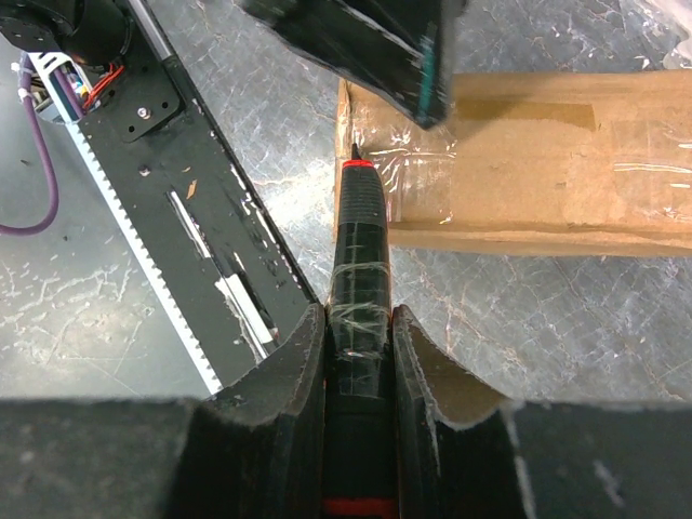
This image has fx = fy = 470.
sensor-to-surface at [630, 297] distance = 365 millimetres
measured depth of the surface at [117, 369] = 460 millimetres
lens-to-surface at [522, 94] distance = 199 millimetres
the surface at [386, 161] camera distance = 214 millimetres
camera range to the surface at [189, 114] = 439 millimetres
